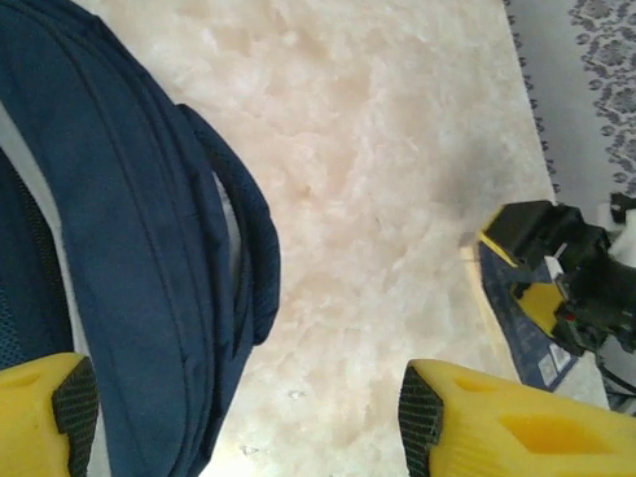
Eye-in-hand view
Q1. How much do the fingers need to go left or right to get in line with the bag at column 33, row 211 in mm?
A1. 98 millimeters left

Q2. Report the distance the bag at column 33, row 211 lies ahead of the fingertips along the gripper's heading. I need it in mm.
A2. 134 millimeters

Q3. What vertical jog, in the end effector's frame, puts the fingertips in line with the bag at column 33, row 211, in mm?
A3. 36 millimeters down

